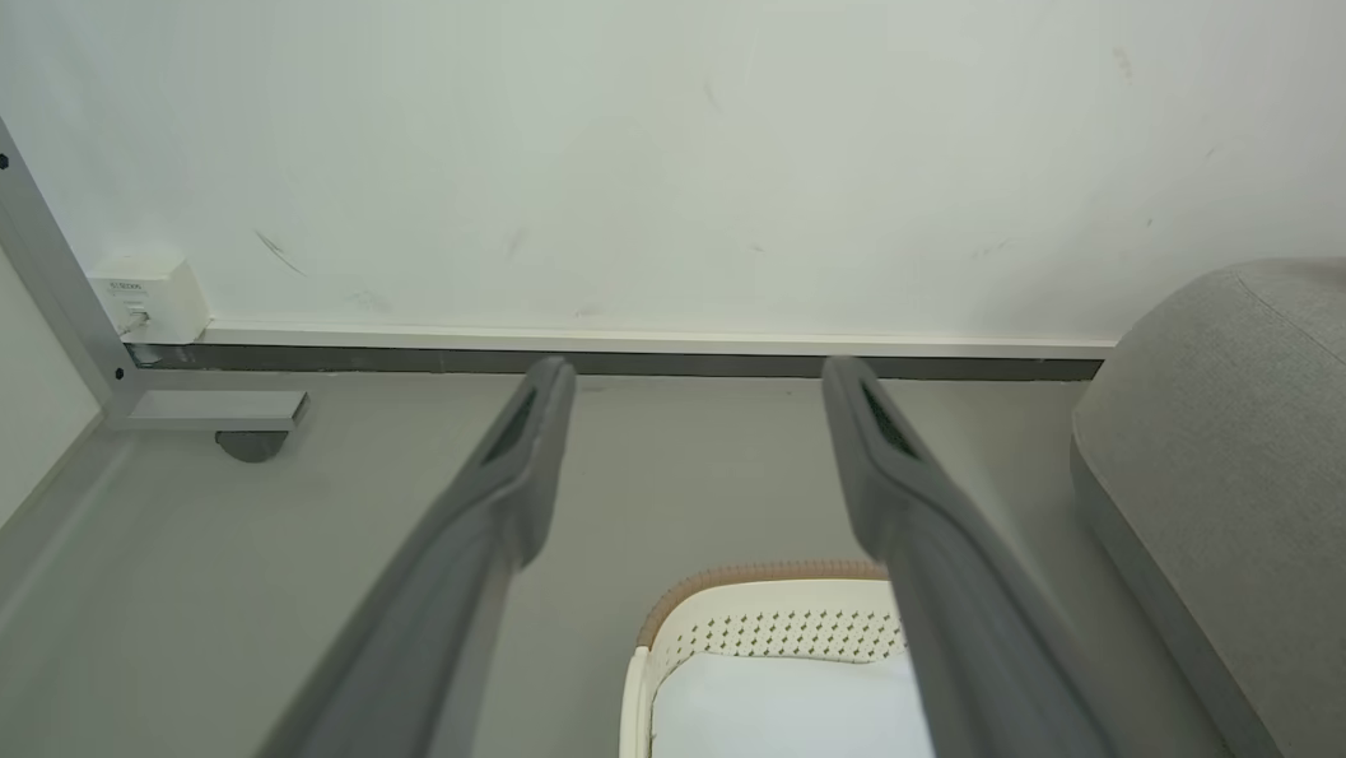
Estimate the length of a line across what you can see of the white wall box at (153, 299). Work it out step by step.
Real size: about 10.9 cm
Edge pixels: (130, 252), (175, 342)
Size in the image = sqrt((175 - 130)^2 + (342 - 252)^2) = 101 px
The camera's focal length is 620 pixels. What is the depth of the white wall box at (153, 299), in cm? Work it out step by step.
Distance from the camera = focal length * real size / size in the image = 620 * 10.9 / 101 = 66.9 cm
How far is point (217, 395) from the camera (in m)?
0.646
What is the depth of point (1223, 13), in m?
0.613
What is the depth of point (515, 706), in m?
0.505
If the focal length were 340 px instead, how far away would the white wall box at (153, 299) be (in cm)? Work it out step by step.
Distance from the camera = focal length * real size / size in the image = 340 * 10.9 / 101 = 36.7 cm
